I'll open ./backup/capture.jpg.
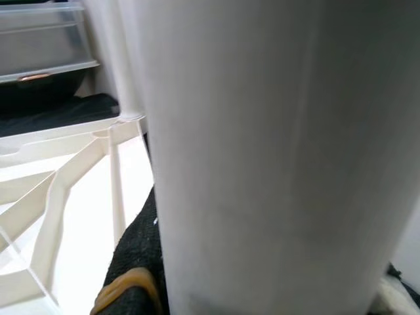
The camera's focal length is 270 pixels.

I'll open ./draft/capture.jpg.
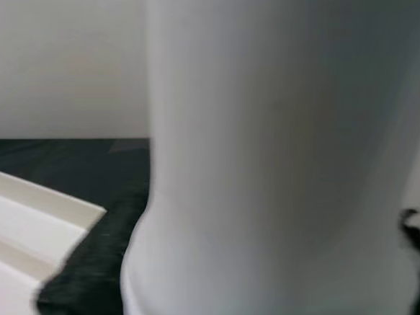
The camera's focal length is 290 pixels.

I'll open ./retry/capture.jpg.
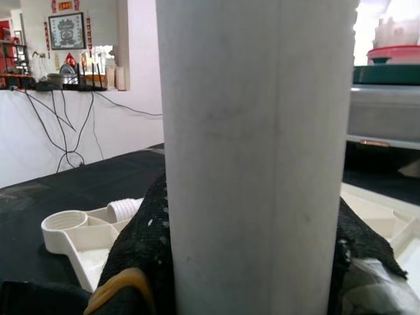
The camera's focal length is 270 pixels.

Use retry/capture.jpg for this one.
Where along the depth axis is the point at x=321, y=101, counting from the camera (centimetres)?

5.5 centimetres

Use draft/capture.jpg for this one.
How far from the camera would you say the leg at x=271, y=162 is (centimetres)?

9.0 centimetres

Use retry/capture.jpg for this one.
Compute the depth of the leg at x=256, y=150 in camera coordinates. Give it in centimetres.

5.5 centimetres

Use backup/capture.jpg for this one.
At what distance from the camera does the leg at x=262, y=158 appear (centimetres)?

4.9 centimetres

